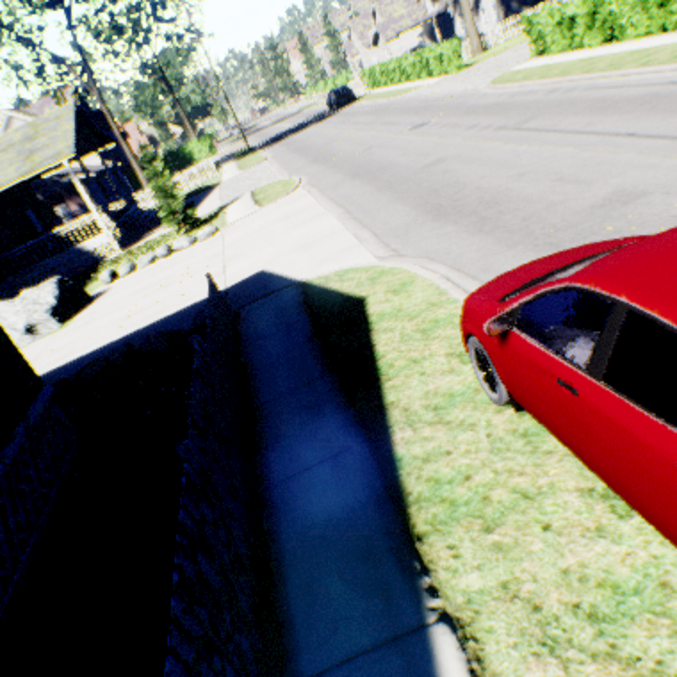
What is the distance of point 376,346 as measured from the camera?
7.52 metres

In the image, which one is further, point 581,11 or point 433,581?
point 581,11

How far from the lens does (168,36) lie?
6028 centimetres

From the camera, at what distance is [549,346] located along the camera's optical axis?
3.98 m

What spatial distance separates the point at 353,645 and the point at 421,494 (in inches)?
54.6

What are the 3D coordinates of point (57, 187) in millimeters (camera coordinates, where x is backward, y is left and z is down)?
(-44312, 21850, -11616)

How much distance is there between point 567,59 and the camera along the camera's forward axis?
22.3 metres

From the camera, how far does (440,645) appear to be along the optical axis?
3560mm

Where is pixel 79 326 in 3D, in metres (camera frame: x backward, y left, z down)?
(-16.16, 7.41, -0.30)

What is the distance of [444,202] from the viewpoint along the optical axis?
40.7ft

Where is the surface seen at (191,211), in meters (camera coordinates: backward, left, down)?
(-22.44, 5.80, -4.96)

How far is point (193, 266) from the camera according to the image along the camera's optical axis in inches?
675

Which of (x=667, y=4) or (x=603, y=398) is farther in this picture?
(x=667, y=4)

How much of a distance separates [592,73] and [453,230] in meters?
11.0

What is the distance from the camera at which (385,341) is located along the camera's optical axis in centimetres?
755

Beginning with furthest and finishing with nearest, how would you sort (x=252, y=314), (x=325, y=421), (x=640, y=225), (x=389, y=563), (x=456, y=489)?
(x=252, y=314) → (x=640, y=225) → (x=325, y=421) → (x=456, y=489) → (x=389, y=563)

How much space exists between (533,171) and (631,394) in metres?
9.59

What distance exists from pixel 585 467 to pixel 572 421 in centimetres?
80

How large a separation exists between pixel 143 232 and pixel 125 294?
43.6 ft

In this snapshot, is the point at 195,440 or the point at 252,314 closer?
the point at 195,440

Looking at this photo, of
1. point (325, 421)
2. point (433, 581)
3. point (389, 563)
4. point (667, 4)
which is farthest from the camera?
point (667, 4)

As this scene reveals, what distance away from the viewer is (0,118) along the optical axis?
50191 millimetres

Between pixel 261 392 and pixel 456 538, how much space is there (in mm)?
4032
